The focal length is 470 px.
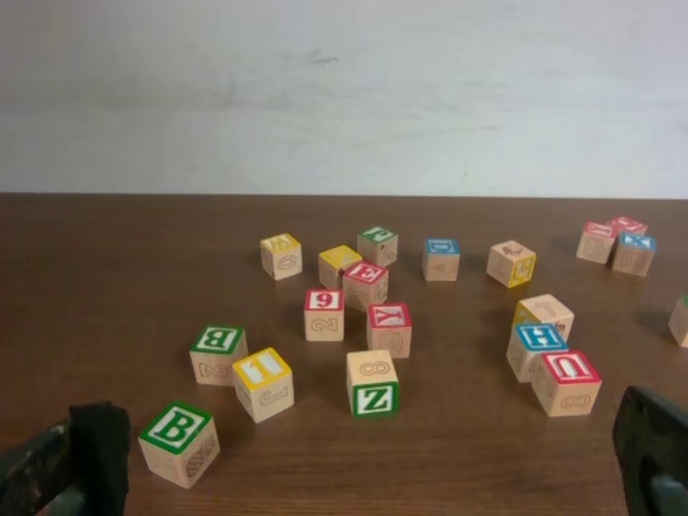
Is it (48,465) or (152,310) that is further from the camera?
(152,310)

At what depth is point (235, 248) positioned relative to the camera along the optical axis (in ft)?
1.658

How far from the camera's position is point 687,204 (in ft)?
1.976

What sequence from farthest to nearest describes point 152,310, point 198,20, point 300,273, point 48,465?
point 198,20 > point 300,273 > point 152,310 > point 48,465

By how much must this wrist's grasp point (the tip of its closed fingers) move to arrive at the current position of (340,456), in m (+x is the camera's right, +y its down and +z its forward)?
(-0.004, 0.087, 0.187)

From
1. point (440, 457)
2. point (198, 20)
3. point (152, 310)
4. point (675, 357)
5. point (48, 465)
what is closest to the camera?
point (48, 465)

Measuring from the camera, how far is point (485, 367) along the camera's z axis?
0.345m

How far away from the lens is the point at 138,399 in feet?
1.060

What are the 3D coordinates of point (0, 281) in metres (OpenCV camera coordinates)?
(-0.330, 0.023, 0.453)

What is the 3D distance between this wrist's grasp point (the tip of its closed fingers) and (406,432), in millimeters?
219

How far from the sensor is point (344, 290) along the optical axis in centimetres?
40.8

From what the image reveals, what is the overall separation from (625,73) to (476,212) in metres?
0.236

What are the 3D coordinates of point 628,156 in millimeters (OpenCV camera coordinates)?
(367, -130, 586)

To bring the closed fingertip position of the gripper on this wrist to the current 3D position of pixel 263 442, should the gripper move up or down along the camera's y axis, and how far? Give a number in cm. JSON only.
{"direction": "down", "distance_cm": 8.1}

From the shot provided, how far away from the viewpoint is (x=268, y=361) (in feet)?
1.016

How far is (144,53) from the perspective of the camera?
54.6cm

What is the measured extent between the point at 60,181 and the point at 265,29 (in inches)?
13.62

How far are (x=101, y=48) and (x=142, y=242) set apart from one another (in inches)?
9.35

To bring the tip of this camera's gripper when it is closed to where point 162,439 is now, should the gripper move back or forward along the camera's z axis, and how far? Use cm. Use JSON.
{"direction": "forward", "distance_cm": 16.2}

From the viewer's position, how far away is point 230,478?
270mm

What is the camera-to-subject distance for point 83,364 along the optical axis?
35.4 centimetres

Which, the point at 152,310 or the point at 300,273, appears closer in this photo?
the point at 152,310

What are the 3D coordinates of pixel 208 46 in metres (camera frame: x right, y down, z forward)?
(-0.156, -0.244, 0.540)

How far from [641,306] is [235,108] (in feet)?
1.603

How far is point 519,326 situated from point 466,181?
314 mm

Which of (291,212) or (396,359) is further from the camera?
(291,212)

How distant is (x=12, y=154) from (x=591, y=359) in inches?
27.91
